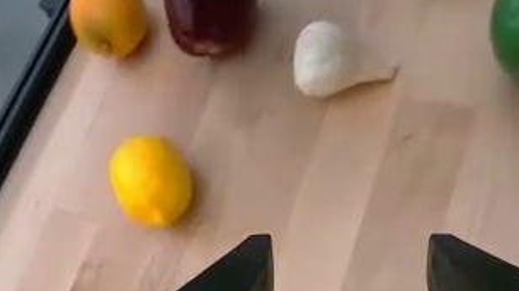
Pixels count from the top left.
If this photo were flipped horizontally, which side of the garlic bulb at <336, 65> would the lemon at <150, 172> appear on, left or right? Right.
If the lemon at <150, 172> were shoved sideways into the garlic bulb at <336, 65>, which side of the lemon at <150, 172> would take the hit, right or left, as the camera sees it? Right.
